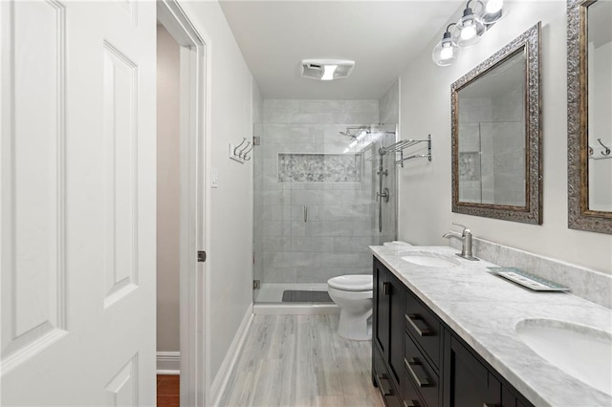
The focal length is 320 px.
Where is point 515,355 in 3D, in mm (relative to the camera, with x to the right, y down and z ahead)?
(463, 336, 695)

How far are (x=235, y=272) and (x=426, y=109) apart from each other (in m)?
1.95

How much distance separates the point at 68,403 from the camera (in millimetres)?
575

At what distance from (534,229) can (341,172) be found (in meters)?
2.37

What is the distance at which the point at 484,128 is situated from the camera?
5.60 feet

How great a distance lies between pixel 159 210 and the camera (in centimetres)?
217

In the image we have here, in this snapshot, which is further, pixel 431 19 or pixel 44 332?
pixel 431 19

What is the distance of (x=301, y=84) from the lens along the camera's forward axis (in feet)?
10.9

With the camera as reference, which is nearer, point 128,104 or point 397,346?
point 128,104

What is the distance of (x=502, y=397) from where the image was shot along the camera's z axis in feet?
2.35

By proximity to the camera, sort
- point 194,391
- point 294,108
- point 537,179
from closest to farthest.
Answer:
point 537,179, point 194,391, point 294,108

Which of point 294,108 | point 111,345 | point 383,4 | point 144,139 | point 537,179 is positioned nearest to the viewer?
point 111,345

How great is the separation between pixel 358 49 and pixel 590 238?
6.71 ft

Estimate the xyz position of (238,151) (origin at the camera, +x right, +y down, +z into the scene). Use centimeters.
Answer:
(-53, -41, 248)

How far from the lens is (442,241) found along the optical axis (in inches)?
86.4

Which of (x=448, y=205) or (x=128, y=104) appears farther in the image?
(x=448, y=205)

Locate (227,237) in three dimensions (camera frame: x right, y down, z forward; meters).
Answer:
(-0.53, 0.23, 2.12)

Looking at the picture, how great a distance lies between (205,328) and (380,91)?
303 centimetres

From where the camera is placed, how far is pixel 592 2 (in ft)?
3.48

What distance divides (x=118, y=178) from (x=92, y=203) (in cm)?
11

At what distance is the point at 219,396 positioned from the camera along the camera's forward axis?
71.9 inches

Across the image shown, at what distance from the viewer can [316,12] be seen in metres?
2.01

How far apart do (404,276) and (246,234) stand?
1.82 meters
